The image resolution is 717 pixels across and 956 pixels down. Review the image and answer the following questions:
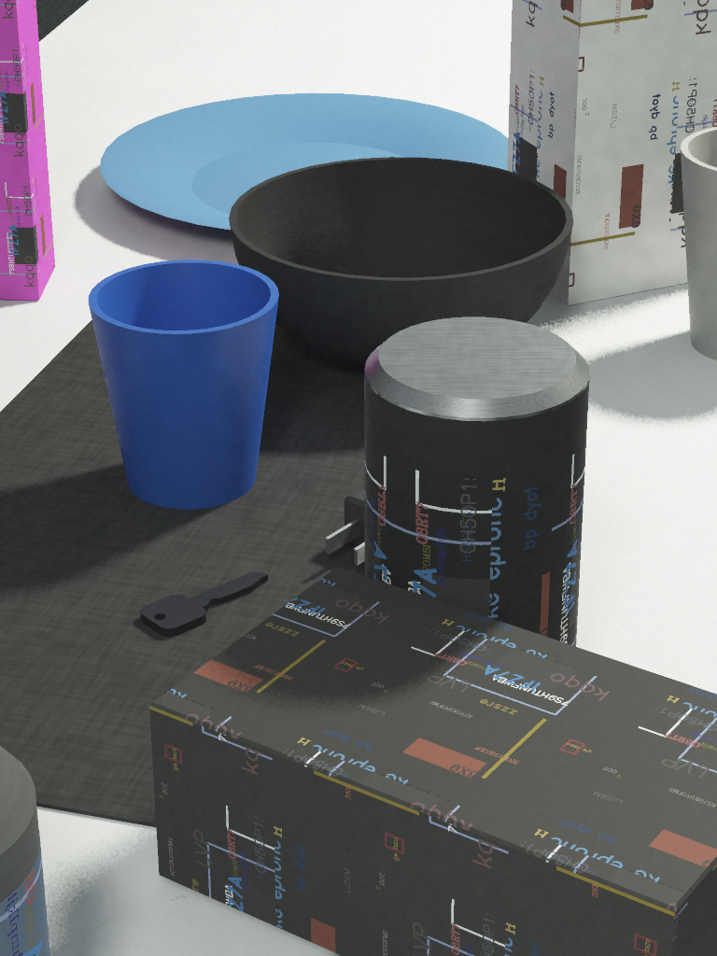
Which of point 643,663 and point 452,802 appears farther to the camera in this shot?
point 643,663

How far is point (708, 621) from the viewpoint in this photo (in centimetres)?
74.4

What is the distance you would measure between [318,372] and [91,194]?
0.819 ft

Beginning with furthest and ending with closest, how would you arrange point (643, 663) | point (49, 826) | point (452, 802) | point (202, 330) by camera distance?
1. point (202, 330)
2. point (643, 663)
3. point (49, 826)
4. point (452, 802)

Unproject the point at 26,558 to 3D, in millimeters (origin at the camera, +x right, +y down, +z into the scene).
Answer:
(-119, 29, 781)

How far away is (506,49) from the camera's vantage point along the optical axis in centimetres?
133.8

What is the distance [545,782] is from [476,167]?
1.523 feet

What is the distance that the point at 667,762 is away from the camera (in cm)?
56.7

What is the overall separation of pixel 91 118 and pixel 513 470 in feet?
2.173

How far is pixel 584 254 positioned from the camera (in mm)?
976

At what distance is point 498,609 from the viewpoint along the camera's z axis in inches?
25.30

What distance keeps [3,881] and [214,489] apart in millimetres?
332

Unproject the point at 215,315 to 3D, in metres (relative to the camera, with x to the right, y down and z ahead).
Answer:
(-0.055, -0.062, 0.833)

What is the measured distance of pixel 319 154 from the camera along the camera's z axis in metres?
1.156

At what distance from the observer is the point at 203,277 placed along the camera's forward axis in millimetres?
830

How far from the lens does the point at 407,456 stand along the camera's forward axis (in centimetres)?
62.7

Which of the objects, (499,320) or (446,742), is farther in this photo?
(499,320)
